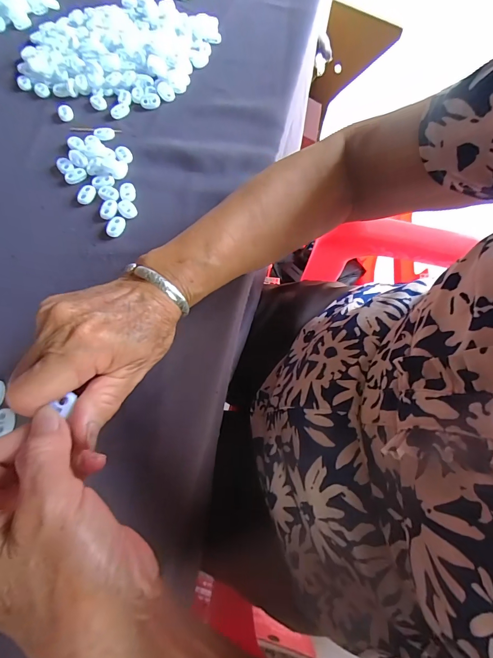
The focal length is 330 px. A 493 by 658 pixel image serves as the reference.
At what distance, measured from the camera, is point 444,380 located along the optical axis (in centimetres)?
17.7

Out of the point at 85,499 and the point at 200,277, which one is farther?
the point at 200,277

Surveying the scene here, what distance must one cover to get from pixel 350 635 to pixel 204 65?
0.611 m

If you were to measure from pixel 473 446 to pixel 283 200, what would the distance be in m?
0.216

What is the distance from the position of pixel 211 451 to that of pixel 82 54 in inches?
19.51

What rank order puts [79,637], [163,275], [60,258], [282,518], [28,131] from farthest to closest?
1. [28,131]
2. [60,258]
3. [282,518]
4. [163,275]
5. [79,637]

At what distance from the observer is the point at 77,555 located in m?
0.128

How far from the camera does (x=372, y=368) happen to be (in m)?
0.247

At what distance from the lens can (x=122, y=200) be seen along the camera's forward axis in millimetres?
341

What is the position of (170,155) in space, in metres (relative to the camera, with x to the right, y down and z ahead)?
(-0.083, -0.190, 0.363)

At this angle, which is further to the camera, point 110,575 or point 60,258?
point 60,258

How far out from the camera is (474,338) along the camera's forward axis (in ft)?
0.559

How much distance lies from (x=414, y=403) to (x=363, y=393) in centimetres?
5.9

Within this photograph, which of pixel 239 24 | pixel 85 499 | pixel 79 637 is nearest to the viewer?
pixel 79 637

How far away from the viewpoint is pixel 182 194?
0.345m

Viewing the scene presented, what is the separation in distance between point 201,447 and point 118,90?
16.56 inches

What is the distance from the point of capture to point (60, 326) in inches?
7.32

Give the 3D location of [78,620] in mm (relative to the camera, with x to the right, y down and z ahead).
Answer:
(-60, 105, 119)

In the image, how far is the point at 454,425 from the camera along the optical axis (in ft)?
0.532

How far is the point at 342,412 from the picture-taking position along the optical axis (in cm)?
23.9

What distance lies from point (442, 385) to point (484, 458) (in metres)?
0.043

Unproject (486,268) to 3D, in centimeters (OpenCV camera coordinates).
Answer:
(12.7, -3.2, 17.7)

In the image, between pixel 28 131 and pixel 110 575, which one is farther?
pixel 28 131
